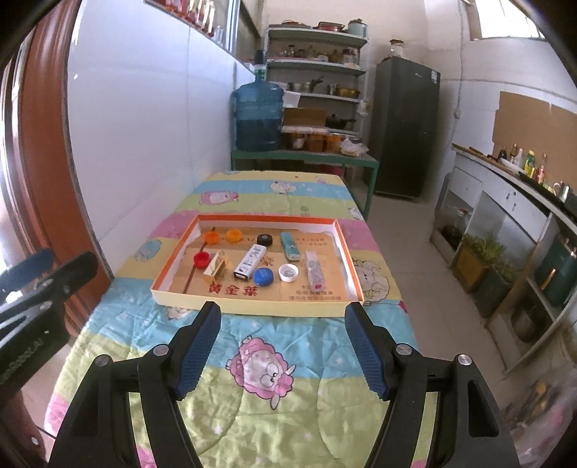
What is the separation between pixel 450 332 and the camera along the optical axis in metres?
0.793

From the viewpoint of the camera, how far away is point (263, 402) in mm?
194

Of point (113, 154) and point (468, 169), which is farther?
point (468, 169)

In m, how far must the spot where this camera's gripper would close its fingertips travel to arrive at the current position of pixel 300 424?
0.154

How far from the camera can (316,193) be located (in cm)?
65.4

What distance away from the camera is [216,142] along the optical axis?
2.788 ft

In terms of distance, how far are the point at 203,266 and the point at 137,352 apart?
7.10 inches

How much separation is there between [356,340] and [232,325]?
0.216 m

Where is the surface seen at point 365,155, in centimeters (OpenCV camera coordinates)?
(48.0, -54.5, 119.1)

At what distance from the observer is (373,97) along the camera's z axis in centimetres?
174.9

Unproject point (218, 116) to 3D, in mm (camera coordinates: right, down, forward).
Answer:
(-290, -567, 817)

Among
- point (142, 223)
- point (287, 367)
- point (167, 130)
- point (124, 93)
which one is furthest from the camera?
point (167, 130)

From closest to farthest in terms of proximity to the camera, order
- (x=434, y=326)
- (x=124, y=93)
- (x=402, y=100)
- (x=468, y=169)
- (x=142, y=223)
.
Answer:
(x=124, y=93), (x=142, y=223), (x=434, y=326), (x=468, y=169), (x=402, y=100)

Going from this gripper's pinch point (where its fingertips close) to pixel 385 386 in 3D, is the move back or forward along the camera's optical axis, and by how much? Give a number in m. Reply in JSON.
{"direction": "back", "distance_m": 0.069}

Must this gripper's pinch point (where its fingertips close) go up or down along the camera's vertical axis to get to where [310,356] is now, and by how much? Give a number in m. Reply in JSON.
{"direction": "down", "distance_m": 0.096}

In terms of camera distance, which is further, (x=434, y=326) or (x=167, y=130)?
(x=434, y=326)

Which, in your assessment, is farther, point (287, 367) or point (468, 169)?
point (468, 169)

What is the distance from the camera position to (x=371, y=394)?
7.84 inches

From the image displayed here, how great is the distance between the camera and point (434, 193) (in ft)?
6.366

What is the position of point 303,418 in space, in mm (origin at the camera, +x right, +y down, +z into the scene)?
(19, 179, 180)

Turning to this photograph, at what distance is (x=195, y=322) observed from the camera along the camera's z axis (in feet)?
0.306

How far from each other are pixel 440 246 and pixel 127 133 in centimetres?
173.8

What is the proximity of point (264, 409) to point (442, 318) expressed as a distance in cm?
107.6

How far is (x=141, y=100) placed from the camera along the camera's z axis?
32.1cm

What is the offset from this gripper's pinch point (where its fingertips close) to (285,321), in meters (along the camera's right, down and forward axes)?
(-0.001, 0.063, 0.156)

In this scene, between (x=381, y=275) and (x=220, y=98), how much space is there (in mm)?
945

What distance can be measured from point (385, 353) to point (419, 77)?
92.50 inches
